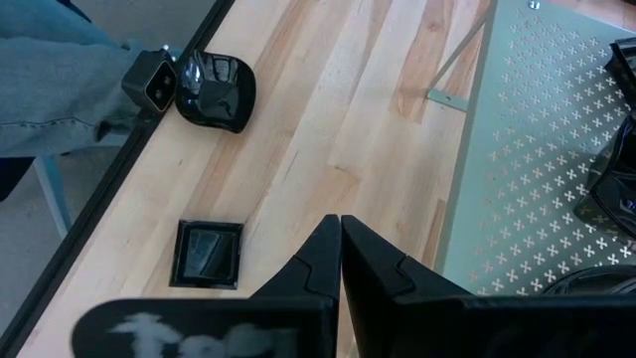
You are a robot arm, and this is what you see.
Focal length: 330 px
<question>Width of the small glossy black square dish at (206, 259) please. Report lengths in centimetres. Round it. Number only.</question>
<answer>6</answer>
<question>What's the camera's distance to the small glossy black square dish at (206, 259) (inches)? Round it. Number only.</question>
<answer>12</answer>
